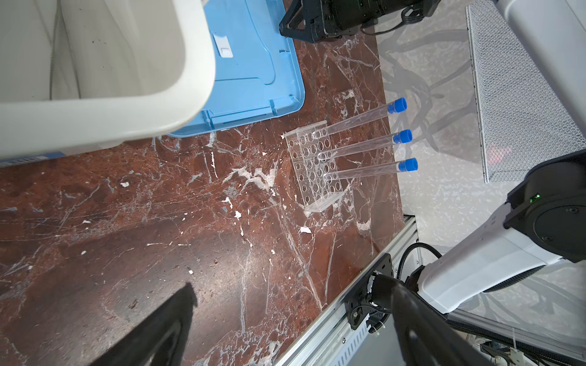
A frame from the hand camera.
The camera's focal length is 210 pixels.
Input: Left of the end effector or right of it, where's the green light near (535, 198)?
A) left B) right
Output: B
Input: If we only count the gripper's forward direction, how far is the green light near (535, 198) from the fingertips?
A) 5.5 centimetres B) 20.4 centimetres C) 13.2 centimetres D) 8.6 centimetres
Output: C
